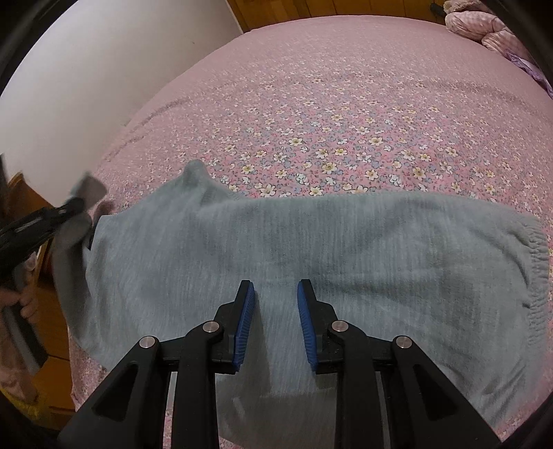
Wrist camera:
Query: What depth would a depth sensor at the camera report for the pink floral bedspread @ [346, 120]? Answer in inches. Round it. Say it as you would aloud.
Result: eight inches
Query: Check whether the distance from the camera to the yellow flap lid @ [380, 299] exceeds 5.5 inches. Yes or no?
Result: not in the image
